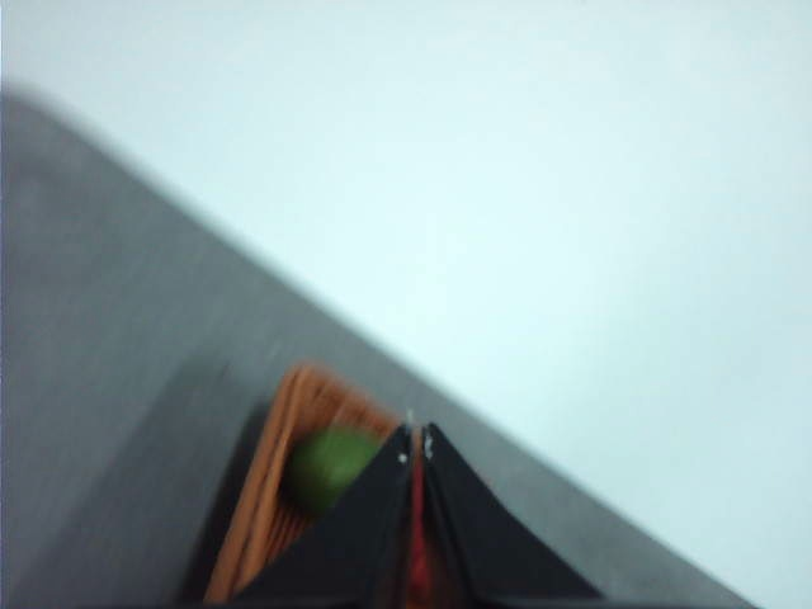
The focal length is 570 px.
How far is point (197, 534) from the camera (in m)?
0.306
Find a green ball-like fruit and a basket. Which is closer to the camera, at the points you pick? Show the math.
Green ball-like fruit: pixel (327, 464), depth ≈ 35.1 cm
Basket: pixel (274, 470), depth ≈ 28.3 cm
Compare the depths: 28.3 < 35.1
Answer: basket
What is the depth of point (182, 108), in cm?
66.3
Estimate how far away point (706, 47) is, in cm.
64.5
